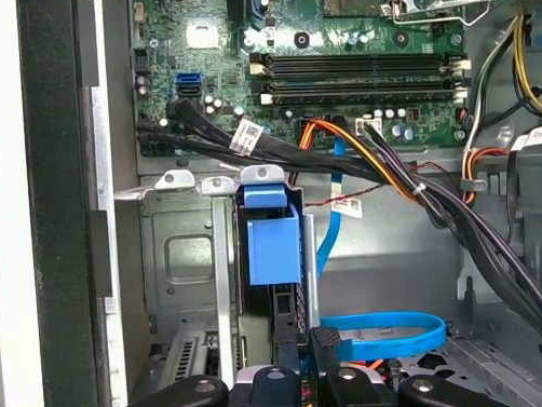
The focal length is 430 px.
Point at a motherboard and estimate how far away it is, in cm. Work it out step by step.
Pixel: (262, 23)
Opposite edges: (133, 32), (462, 32)
Size in pixels = 462 − 133 = 329 px
True size ≈ 24.3 cm
Depth = focal length × true size ÷ size in pixels = 430 × 24.3 ÷ 329 = 31.8 cm
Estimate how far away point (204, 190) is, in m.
0.168
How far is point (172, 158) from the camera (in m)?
0.312
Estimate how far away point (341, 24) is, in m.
0.315
